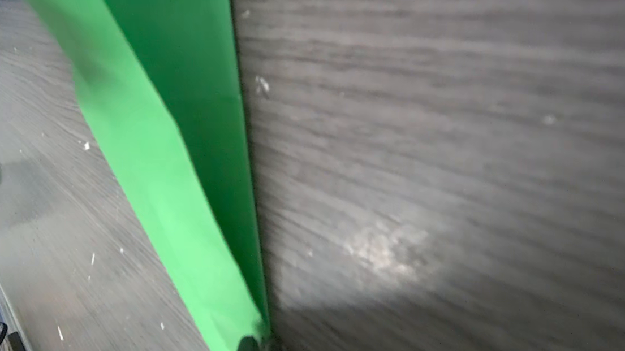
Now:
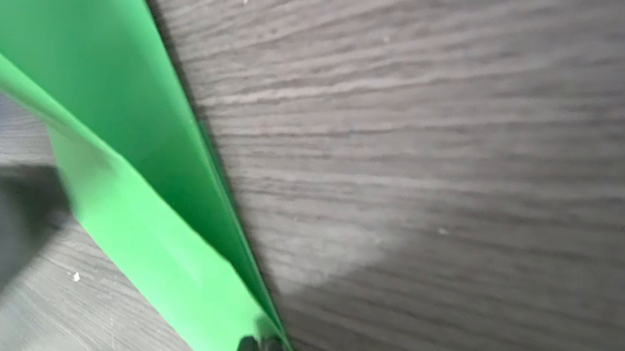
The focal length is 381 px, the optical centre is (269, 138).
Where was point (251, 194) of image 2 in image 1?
[292, 61]
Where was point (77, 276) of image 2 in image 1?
[87, 145]
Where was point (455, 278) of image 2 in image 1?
[551, 183]
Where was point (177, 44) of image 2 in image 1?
out of view
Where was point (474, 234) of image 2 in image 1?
[601, 127]
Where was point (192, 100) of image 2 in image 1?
out of view
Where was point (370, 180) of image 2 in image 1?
[458, 47]
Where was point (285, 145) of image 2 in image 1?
out of view
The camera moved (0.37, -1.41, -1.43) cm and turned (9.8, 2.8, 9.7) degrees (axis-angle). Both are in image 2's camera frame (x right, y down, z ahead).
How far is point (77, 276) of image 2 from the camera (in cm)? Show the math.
Match in image 1: (87, 145)
Lens distortion: small, but non-square pixels can throw off triangulation
Estimated depth ≈ 17.4 cm
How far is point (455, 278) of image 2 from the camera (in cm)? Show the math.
Match in image 1: (551, 183)
Lens distortion: small, but non-square pixels can throw off triangulation
Estimated depth ≈ 6.3 cm
